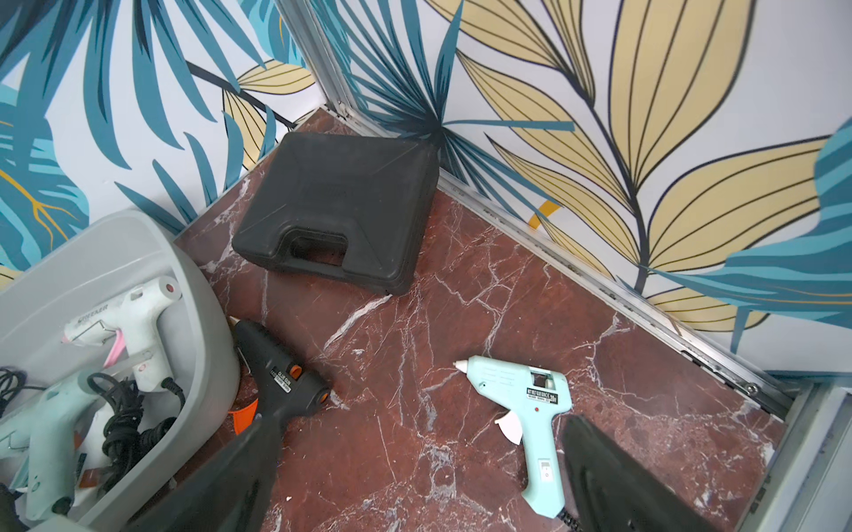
Horizontally, the loose mint glue gun at x=525, y=405 is offset from the gripper to the right.
